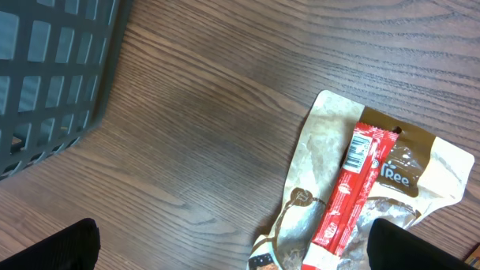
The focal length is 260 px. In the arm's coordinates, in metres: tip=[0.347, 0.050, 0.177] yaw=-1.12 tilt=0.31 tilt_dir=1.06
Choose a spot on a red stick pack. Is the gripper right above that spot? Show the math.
Red stick pack: pixel (373, 141)
Going straight down, the gripper lands at: (259, 140)
Offset right in the image ~ 0.097 m
Offset up in the image ~ 0.011 m
Image right, in the arm's axes = (cos(yaw), sin(yaw)) = (cos(-1.12), sin(-1.12)) = (0.436, -0.900)
Image up, in the arm's axes = (-sin(yaw), cos(yaw)) = (0.900, 0.436)
Move = offset right * image right + offset up * image up = 0.097 * (0.436, -0.900) + 0.011 * (0.900, 0.436) = (0.052, -0.083) m
Target = tip + move = (0.347, 0.050) + (0.052, -0.083) = (0.399, -0.033) m
Distance to move = sqrt(0.052**2 + (-0.083)**2) = 0.098 m
Lined up (within 0.02 m)? 0.098 >= 0.02, so no
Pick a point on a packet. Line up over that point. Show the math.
Packet: pixel (420, 184)
Going straight down, the gripper lands at: (259, 140)
Offset right in the image ~ 0.147 m
Offset up in the image ~ -0.029 m
Image right, in the arm's axes = (cos(yaw), sin(yaw)) = (cos(-1.12), sin(-1.12)) = (0.436, -0.900)
Image up, in the arm's axes = (-sin(yaw), cos(yaw)) = (0.900, 0.436)
Move = offset right * image right + offset up * image up = 0.147 * (0.436, -0.900) + (-0.029) * (0.900, 0.436) = (0.038, -0.145) m
Target = tip + move = (0.347, 0.050) + (0.038, -0.145) = (0.385, -0.095) m
Distance to move = sqrt(0.038**2 + (-0.145)**2) = 0.150 m
Lined up already (within 0.02 m)? 0.150 >= 0.02, so no
